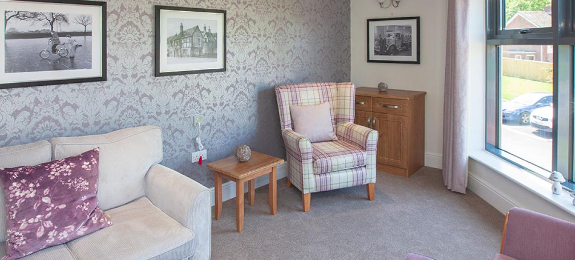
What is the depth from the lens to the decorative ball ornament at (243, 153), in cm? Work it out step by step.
Opposite edges: (243, 144), (243, 162)
Physical size across the view ≈ 14.0 cm
Size in pixels = 162 − 144 = 18 px
Focal length ≈ 440 px
Distance = focal length × physical size ÷ size in pixels = 440 × 14.0 ÷ 18 = 342.2 cm
